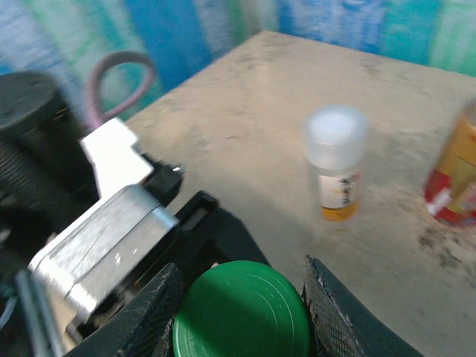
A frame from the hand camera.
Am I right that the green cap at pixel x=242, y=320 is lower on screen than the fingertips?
Yes.
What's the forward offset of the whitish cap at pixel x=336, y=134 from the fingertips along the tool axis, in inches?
7.1 inches.
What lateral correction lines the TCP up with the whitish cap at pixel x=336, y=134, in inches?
Right 3.3 inches.
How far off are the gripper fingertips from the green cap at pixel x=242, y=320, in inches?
0.6 inches.
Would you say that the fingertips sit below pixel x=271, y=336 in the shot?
No.
